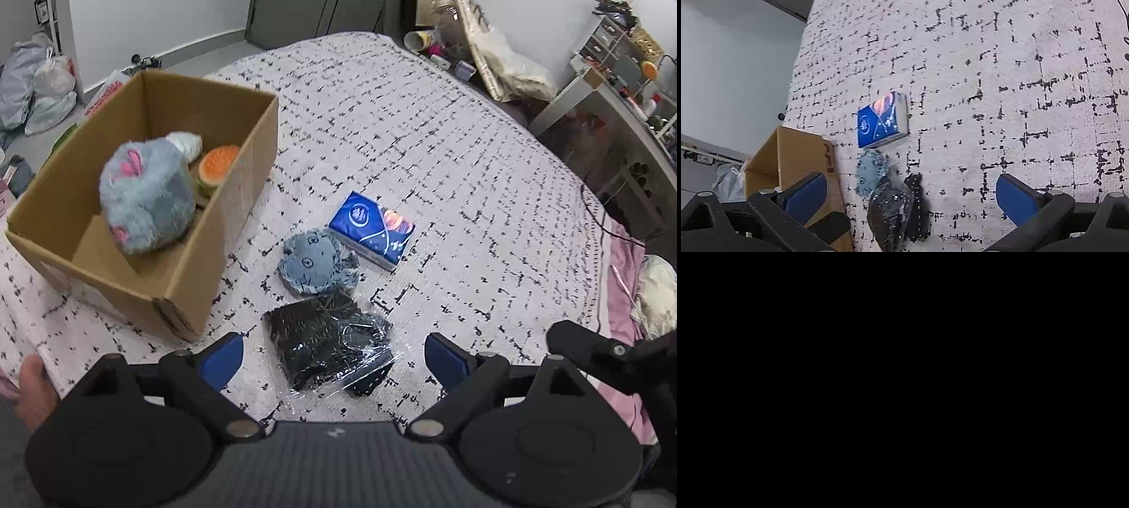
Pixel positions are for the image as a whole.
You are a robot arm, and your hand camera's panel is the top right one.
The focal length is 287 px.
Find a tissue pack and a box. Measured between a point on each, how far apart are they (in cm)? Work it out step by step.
Tissue pack: pixel (881, 120), depth ≈ 32.5 cm
Box: pixel (795, 157), depth ≈ 35.5 cm
Offset across the image ≈ 13.0 cm
Depth offset = 35.5 - 32.5 = 3.0 cm
Total distance = √(offset across the image² + depth offset²) = √(13.0² + 3.0²) = 13.3 cm
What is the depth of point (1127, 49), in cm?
17.8
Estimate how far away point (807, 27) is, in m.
0.651
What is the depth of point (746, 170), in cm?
43.0
